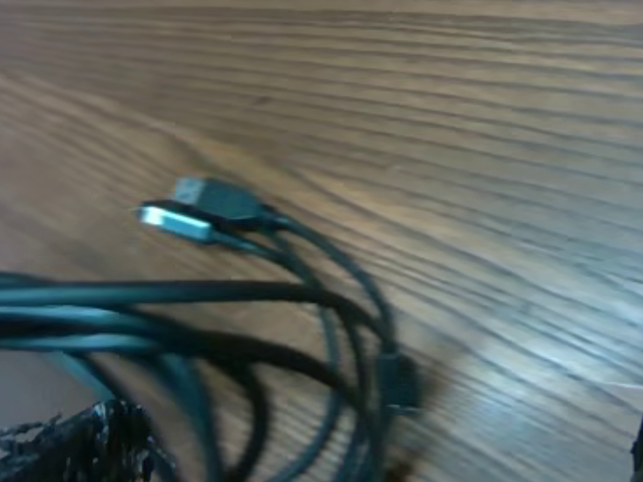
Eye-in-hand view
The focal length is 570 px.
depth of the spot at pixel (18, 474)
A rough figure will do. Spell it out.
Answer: Seven centimetres
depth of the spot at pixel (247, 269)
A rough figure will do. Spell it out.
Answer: Twenty-five centimetres
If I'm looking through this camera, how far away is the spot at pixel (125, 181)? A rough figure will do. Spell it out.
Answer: Thirty centimetres
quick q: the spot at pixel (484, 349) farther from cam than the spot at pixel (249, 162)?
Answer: No
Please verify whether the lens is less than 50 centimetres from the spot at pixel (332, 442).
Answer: Yes
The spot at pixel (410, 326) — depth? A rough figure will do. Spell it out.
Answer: Twenty-two centimetres
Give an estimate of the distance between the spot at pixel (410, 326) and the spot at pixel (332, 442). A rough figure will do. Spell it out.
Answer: Five centimetres
